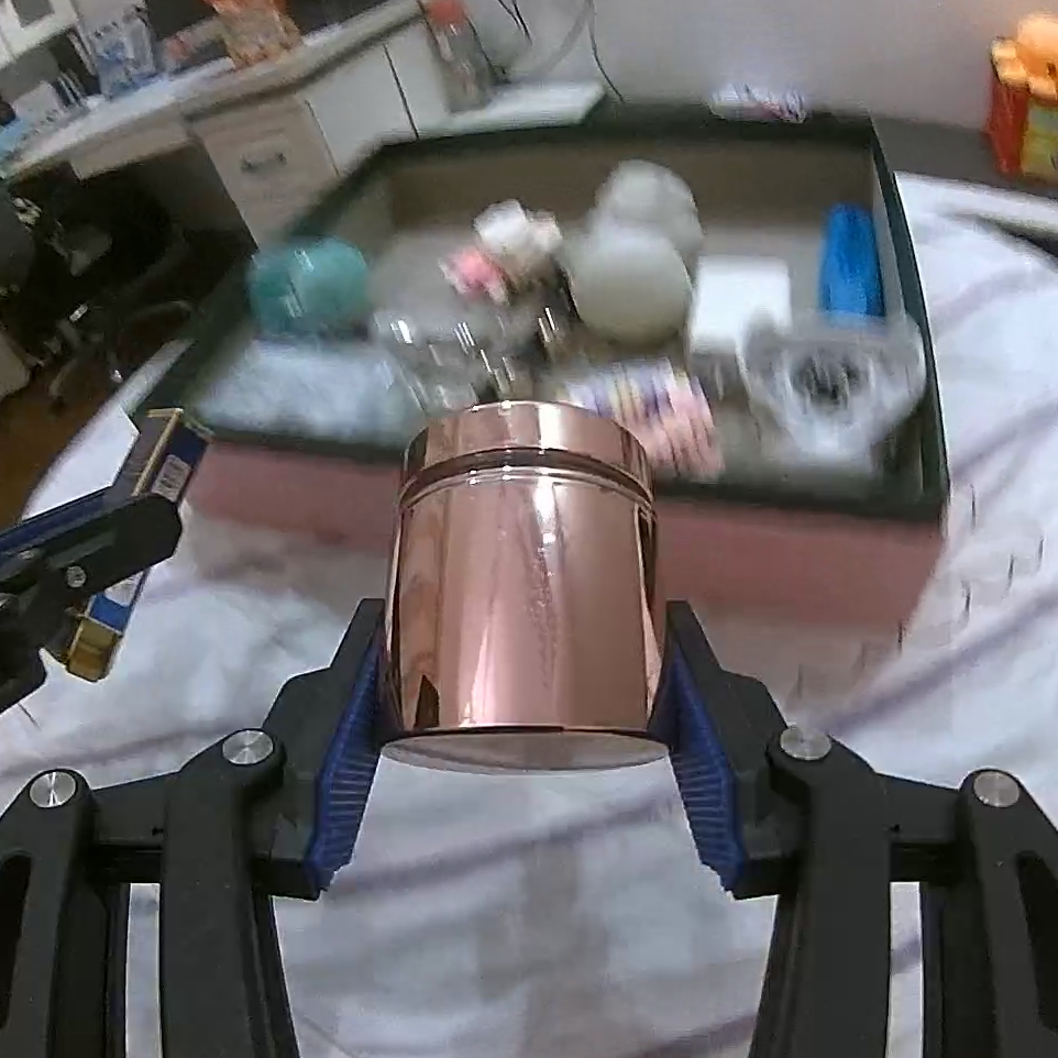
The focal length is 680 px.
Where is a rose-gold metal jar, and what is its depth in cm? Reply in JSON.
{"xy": [522, 647], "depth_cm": 9.0}
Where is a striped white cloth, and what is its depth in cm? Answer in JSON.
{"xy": [522, 949], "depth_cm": 13.6}
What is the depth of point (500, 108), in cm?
129.9
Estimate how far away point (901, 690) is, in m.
0.16
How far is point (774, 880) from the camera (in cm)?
6.2
